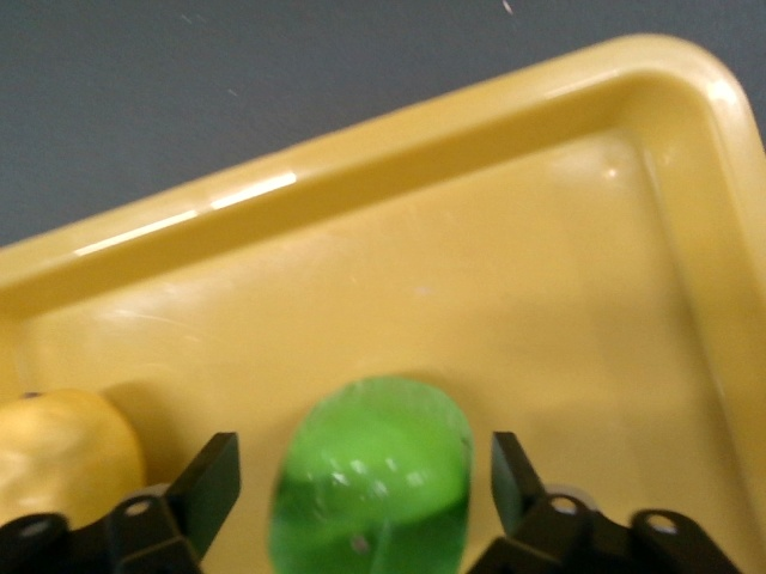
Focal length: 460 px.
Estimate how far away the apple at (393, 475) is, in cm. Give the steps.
Real span ~ 6.0 cm
Edge pixels: (279, 475), (472, 475)
Apparent span = 472 - 279 = 193 px
Depth = focal length * real span / apparent span = 460 * 6.0 / 193 = 14.3 cm
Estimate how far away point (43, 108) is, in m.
0.201
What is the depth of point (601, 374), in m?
0.186
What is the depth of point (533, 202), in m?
0.187
